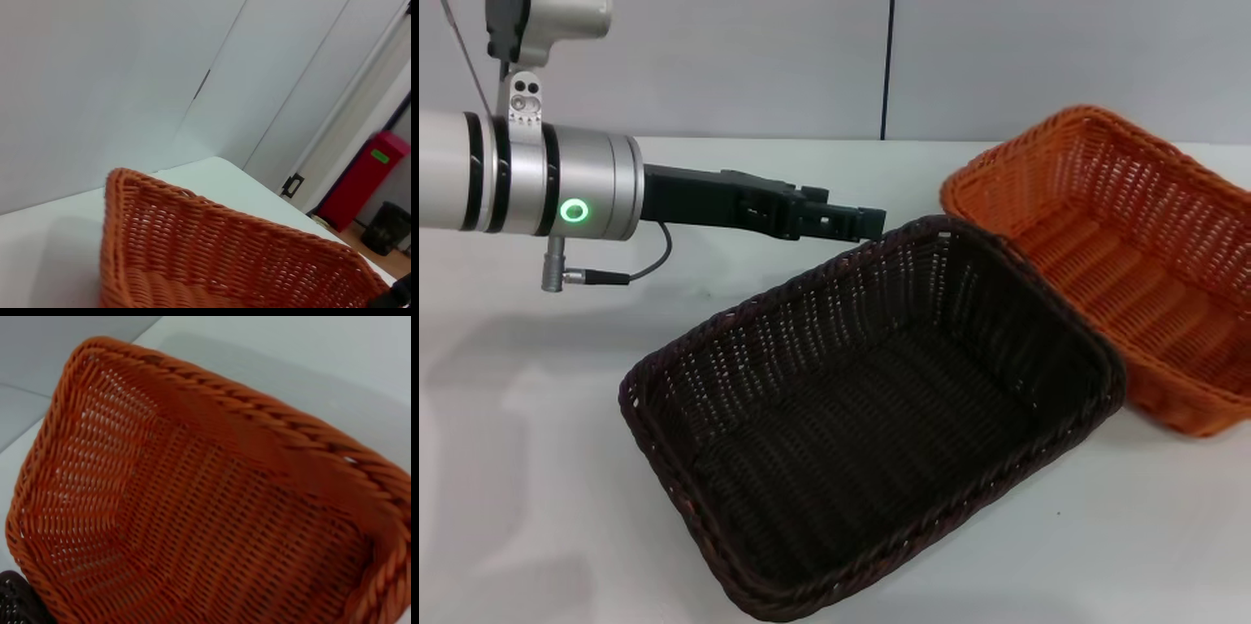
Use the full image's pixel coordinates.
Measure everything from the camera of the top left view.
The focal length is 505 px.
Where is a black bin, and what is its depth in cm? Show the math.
Position in the image: (389, 227)
Opposite edges: (372, 251), (403, 209)
Size in pixels = sqrt((403 - 372)^2 + (251 - 209)^2) = 52 px
True size ≈ 31.3 cm
Depth = focal length * true size / size in pixels = 505 * 31.3 / 52 = 304.0 cm
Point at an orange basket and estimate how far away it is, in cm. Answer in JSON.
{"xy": [224, 274], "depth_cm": 54.5}
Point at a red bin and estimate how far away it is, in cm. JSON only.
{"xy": [367, 179], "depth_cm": 298.6}
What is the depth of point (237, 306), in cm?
54.7
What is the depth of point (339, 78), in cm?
122.2
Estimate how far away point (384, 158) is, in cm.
290.6
